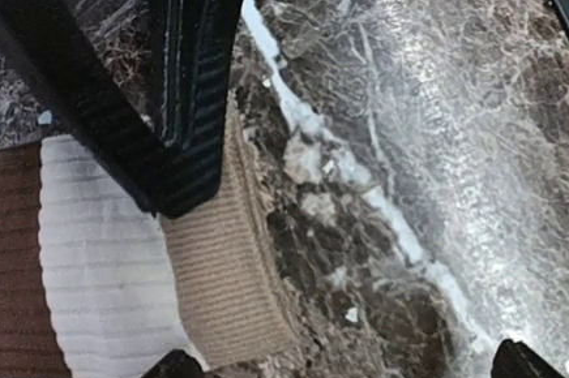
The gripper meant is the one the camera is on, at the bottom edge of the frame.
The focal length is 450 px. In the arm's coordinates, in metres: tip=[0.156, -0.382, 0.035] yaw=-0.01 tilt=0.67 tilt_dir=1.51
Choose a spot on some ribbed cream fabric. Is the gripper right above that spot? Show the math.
Ribbed cream fabric: at (238, 316)
Spot straight below the gripper: (345, 352)
Gap right in the picture ≈ -0.028 m
Gap up in the picture ≈ 0.012 m
Picture right, in the arm's axes = (cos(yaw), sin(yaw)) = (cos(-0.01), sin(-0.01)) = (1.000, -0.010)
Picture up, in the arm's axes = (-sin(yaw), cos(yaw)) = (0.010, 1.000)
Move = gap right × picture right + gap up × picture up = -0.028 × (1.000, -0.010) + 0.012 × (0.010, 1.000) = (-0.028, 0.012) m
Goal = tip + move = (0.156, -0.382) + (-0.028, 0.012) = (0.128, -0.370) m
Length of the move = √((-0.028)² + 0.012²) = 0.030 m
Lined up (within 0.02 m)? 0.030 ≥ 0.02, so no
